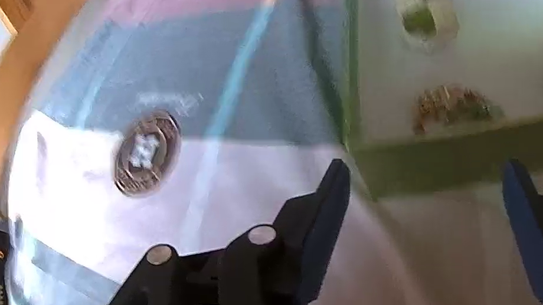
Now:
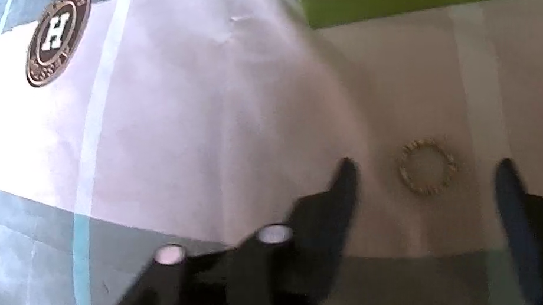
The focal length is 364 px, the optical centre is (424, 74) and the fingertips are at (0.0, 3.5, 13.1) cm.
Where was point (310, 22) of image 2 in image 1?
[372, 194]
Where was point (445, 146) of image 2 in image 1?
[467, 300]
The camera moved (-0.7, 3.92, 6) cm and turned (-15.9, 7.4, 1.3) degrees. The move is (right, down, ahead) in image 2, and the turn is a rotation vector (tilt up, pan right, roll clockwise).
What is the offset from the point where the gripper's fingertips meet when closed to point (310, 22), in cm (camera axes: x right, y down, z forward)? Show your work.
Match in image 1: (372, 194)
Lens distortion: too large to triangulate
Depth by eye ≈ 15.2 cm
Right of the camera ≈ -4.9 cm
Down from the camera ≈ -2.3 cm
Offset = (right, down, depth) - fingertips = (-4.9, -2.3, 15.2) - (0.0, 3.5, 13.1) = (-4.9, -5.8, 2.1) cm
Between the fingers? no
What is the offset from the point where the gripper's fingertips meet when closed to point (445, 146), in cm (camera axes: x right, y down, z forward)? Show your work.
Match in image 1: (467, 300)
Lens distortion: too large to triangulate
Depth by eye ≈ 14.0 cm
Right of the camera = (x - centre x) * depth / focal length = (445 - 424) * 14.0 / 364 = 0.8 cm
Down from the camera = (y - centre y) * depth / focal length = (146 - 74) * 14.0 / 364 = 2.8 cm
Offset = (right, down, depth) - fingertips = (0.8, 2.8, 14.0) - (0.0, 3.5, 13.1) = (0.8, -0.7, 0.9) cm
Between the fingers? maybe
